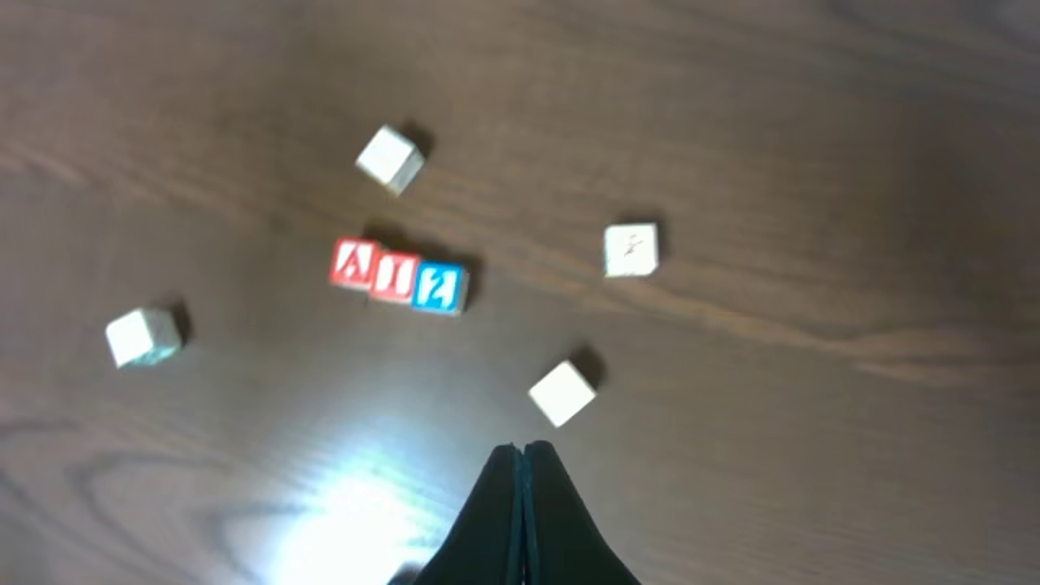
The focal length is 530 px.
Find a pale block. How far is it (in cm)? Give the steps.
Location: (142, 333)
Opposite edges: (135, 310), (152, 363)
Apparent size = √((152 - 135)² + (363 - 310)²) = 56 px
Actual size ≈ 3.9 cm
Distance from the camera = focal length × actual size / apparent size = 530 × 3.9 / 56 = 36.9 cm
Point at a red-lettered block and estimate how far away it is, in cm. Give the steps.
Location: (392, 290)
Opposite edges: (390, 301), (399, 254)
Apparent size = √((399 - 390)² + (301 - 254)²) = 48 px
Actual size ≈ 3.2 cm
Distance from the camera = focal length × actual size / apparent size = 530 × 3.2 / 48 = 35.3 cm
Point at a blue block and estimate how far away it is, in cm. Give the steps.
Location: (442, 277)
Opposite edges: (436, 313), (444, 263)
Apparent size = √((444 - 436)² + (313 - 263)²) = 51 px
Actual size ≈ 3.3 cm
Distance from the camera = focal length × actual size / apparent size = 530 × 3.3 / 51 = 34.3 cm
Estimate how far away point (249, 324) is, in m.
0.392
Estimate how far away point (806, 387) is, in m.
0.346
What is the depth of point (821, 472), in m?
0.338
